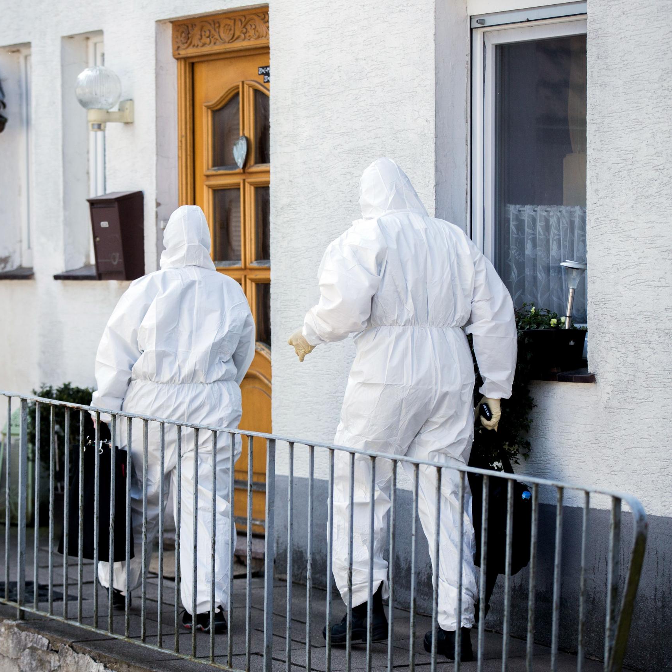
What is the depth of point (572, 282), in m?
10.672
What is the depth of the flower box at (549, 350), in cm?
1032.0
